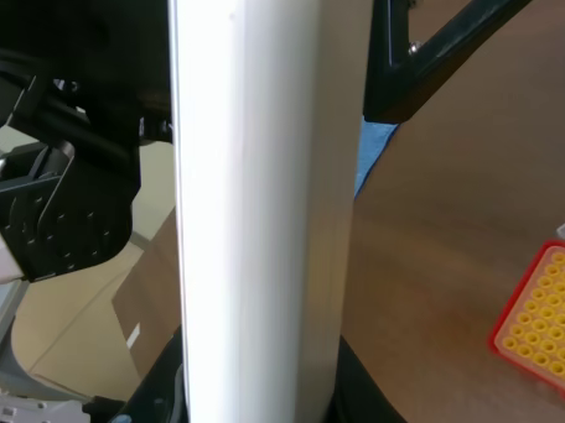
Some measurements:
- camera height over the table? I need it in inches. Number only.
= 13.4
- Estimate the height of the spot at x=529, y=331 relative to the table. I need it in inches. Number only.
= 2.2
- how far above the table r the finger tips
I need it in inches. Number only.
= 10.9
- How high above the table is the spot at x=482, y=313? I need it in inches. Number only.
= 0.0
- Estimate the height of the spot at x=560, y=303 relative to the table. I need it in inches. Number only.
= 2.2
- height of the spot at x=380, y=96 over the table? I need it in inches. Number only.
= 10.0
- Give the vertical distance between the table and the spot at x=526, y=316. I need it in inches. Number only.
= 2.2
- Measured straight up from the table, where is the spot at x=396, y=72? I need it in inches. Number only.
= 10.2
